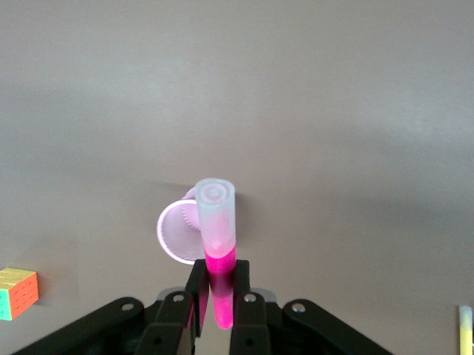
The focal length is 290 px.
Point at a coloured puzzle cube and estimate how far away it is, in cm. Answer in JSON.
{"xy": [18, 292], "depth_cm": 49.6}
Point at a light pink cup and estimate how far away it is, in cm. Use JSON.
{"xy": [176, 234], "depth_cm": 41.6}
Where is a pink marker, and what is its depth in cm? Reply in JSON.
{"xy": [220, 285], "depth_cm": 14.8}
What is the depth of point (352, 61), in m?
0.389
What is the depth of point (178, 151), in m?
0.446
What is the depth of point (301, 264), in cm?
46.5
